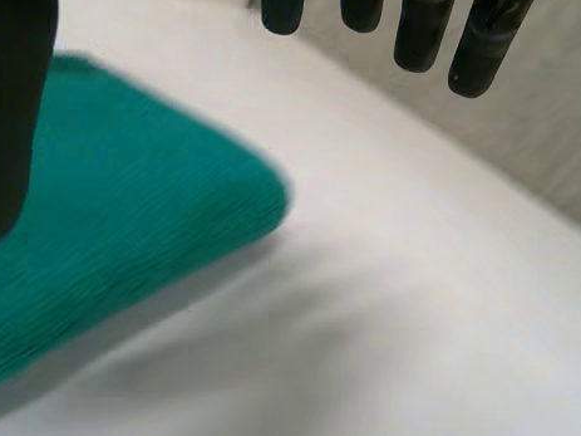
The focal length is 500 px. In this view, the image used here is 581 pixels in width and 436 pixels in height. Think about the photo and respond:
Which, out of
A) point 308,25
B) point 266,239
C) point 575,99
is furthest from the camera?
point 308,25

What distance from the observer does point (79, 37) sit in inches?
16.28

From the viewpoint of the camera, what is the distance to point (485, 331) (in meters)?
0.302

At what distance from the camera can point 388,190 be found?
41.0 cm

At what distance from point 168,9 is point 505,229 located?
445 millimetres

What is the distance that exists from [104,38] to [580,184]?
1.686ft

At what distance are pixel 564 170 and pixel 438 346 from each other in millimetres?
384

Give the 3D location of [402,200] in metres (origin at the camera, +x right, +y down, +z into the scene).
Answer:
(0.090, -0.014, 0.404)

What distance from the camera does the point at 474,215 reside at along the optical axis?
0.435 meters

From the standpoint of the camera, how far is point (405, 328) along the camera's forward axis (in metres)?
0.277

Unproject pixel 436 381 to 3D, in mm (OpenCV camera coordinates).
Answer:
(73, 82, 254)

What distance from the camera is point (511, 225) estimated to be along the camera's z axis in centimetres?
44.6

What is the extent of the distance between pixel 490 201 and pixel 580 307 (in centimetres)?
13.0

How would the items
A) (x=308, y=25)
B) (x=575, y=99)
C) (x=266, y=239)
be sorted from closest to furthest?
(x=266, y=239) → (x=575, y=99) → (x=308, y=25)

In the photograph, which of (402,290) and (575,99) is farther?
(575,99)

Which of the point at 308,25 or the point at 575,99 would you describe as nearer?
the point at 575,99

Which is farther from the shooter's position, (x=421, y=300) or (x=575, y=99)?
(x=575, y=99)

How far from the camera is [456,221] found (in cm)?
41.1

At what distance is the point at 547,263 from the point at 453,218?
84 millimetres

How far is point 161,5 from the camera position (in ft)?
1.913

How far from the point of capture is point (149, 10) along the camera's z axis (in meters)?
0.546

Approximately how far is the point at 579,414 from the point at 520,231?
19.7 centimetres

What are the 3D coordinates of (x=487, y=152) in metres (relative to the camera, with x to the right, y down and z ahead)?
(0.238, -0.079, 0.610)
